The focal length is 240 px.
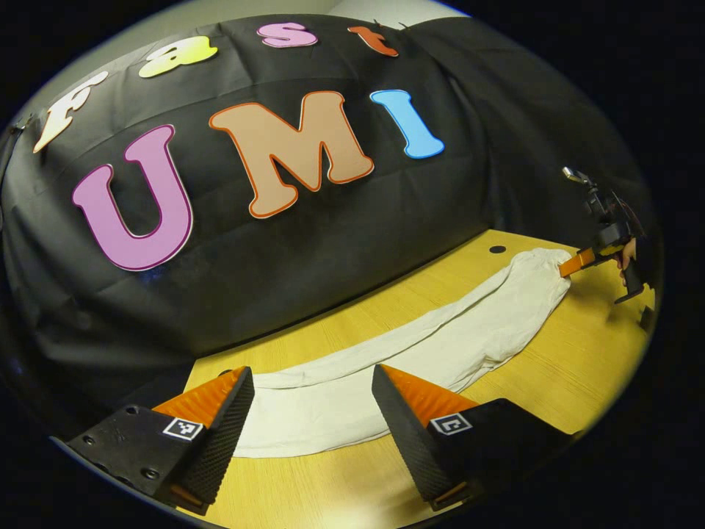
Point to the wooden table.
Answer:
(576,368)

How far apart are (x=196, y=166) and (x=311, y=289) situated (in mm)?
418

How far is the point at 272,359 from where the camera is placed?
19.19 inches

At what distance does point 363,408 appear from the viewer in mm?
285

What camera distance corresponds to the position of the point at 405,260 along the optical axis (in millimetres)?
648

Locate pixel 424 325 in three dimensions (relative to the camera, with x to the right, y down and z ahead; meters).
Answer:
(0.146, 0.135, 0.440)

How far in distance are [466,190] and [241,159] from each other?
0.662 m

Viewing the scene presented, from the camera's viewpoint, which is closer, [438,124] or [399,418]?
[399,418]

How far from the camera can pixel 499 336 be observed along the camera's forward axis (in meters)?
0.336

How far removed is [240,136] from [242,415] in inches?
20.75

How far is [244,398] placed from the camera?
0.346 feet

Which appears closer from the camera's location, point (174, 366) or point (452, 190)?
point (174, 366)

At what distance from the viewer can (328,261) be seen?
21.90 inches

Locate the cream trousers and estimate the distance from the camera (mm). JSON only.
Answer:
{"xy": [465, 337], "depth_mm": 373}

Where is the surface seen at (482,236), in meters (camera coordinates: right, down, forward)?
(0.475, -0.115, 0.757)

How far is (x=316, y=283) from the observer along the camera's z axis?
0.562 metres

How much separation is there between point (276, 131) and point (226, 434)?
560 mm

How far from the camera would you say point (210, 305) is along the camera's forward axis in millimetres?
465

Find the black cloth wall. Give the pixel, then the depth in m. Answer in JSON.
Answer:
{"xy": [356, 243], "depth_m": 0.570}

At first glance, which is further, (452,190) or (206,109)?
(452,190)
